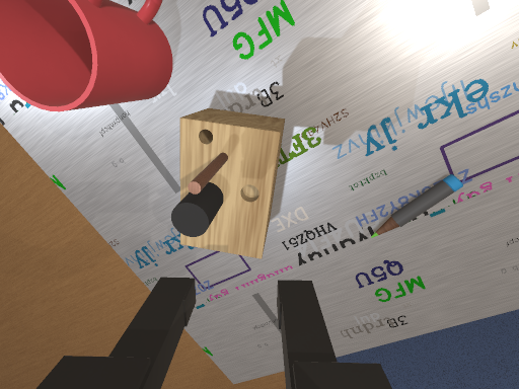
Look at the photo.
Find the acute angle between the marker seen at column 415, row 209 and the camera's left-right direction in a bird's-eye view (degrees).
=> Roughly 46°
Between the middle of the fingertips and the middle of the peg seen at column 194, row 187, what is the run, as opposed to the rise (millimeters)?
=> Roughly 43 millimeters
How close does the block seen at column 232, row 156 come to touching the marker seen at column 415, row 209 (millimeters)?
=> Roughly 104 millimeters
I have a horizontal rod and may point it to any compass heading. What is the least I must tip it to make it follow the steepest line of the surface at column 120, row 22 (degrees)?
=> Roughly 90°
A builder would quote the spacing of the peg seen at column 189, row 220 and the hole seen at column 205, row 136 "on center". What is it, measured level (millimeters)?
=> Roughly 47 millimeters
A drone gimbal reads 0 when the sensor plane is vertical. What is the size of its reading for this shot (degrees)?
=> Roughly 65°
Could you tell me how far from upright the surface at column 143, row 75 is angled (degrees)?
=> Roughly 0°
